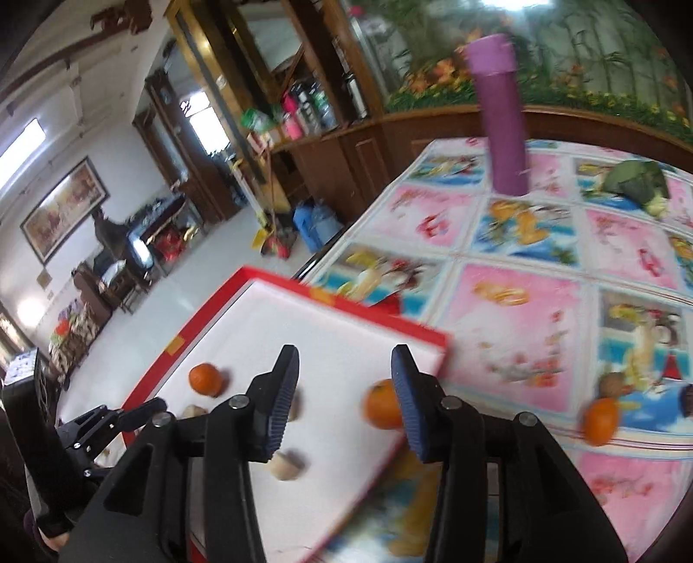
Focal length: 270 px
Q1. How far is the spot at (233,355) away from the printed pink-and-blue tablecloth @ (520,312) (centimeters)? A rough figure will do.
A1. 28 centimeters

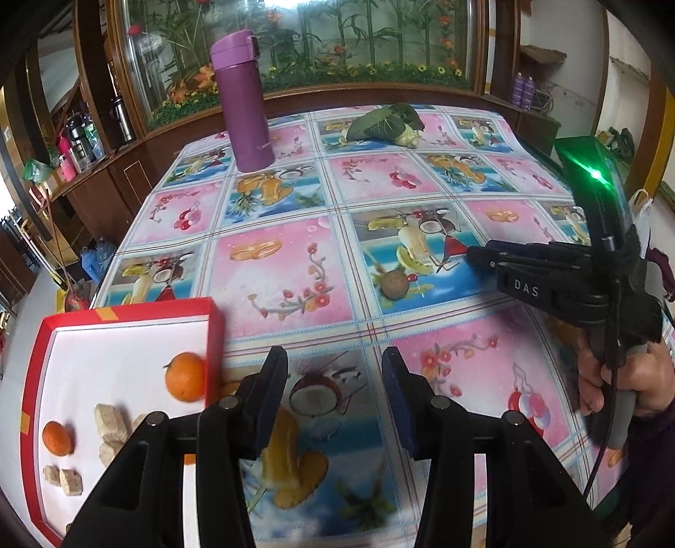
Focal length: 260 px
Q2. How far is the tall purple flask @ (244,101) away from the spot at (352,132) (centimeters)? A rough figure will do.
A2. 19 centimeters

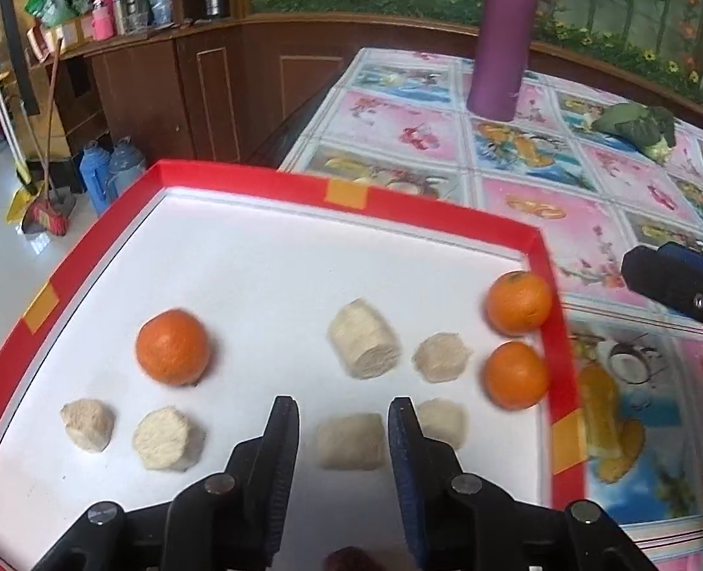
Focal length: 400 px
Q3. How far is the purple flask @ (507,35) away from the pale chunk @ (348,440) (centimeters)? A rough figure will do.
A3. 44 centimeters

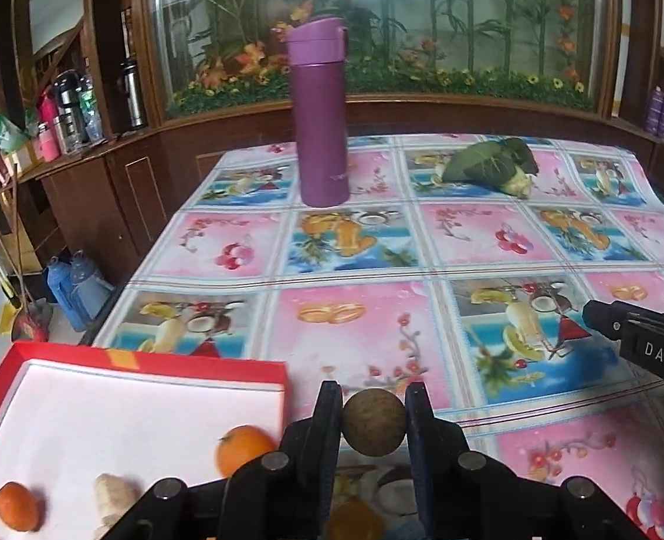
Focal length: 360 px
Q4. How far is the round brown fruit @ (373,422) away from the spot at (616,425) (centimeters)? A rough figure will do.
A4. 20 centimeters

